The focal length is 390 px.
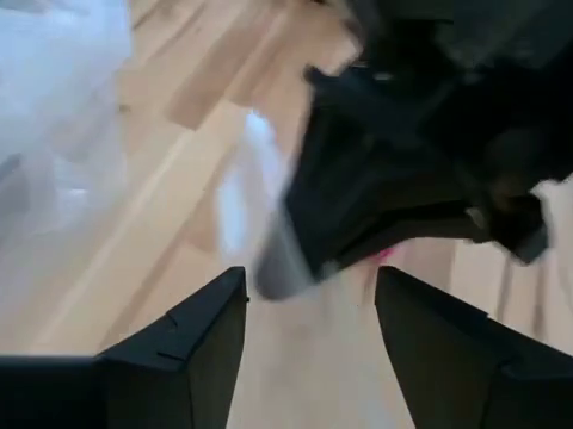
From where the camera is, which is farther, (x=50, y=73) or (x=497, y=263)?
(x=497, y=263)

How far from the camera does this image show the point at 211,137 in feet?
1.20

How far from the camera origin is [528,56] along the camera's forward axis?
0.10m

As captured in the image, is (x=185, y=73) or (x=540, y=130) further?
(x=185, y=73)

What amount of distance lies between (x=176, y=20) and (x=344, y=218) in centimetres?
40.9

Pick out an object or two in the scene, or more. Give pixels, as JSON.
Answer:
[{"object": "clear plastic wrapper", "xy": [262, 232]}]

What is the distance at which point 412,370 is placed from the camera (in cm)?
8.3

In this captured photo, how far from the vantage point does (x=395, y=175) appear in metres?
0.12

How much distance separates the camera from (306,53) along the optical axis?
45.3 centimetres

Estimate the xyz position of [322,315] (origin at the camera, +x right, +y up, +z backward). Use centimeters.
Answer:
(2.8, -7.9, -30.2)

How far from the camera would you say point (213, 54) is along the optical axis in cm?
42.2

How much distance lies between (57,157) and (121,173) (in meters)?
0.05

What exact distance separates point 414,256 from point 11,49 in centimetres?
31.5

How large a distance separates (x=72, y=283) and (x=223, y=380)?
0.795ft

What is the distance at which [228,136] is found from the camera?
1.211ft

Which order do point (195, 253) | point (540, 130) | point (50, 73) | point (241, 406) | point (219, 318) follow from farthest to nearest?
point (195, 253)
point (241, 406)
point (50, 73)
point (540, 130)
point (219, 318)

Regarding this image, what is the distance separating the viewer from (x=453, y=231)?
0.14 meters

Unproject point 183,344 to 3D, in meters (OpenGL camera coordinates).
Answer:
(-0.017, -0.022, -0.062)
